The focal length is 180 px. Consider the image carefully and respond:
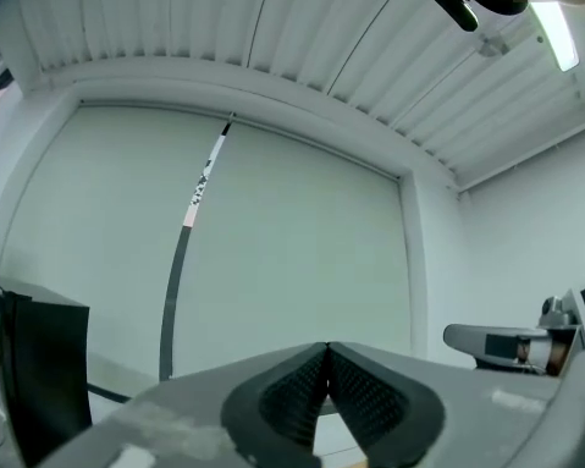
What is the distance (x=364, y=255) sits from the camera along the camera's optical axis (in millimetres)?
1290

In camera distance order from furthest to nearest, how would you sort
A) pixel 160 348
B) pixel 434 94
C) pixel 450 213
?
pixel 450 213 → pixel 434 94 → pixel 160 348

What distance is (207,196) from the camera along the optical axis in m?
1.164

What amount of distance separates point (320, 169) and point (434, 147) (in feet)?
4.255

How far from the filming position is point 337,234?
1.293 m

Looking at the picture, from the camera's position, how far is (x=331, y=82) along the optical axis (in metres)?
1.242

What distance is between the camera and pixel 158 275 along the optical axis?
93.4 cm

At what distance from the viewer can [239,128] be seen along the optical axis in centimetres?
137.5

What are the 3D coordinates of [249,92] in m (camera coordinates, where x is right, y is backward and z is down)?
(-0.353, -1.228, -1.081)

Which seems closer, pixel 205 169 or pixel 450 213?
pixel 205 169

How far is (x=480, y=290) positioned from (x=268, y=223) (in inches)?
87.31

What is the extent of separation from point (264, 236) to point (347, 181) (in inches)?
33.14

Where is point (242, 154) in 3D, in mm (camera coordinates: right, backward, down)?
(-378, -1310, -587)

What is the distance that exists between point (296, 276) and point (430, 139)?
6.085 ft

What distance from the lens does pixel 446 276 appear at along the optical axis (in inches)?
48.63

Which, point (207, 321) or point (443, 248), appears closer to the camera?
point (207, 321)

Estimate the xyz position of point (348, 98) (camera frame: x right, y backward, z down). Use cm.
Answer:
(44.8, -135.1, -118.8)

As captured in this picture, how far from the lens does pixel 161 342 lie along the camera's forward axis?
0.833 m

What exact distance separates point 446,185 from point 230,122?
230.8 centimetres

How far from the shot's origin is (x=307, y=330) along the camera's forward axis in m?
1.047

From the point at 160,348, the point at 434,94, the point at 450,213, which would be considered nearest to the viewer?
the point at 160,348

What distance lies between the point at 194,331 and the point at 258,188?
981 millimetres
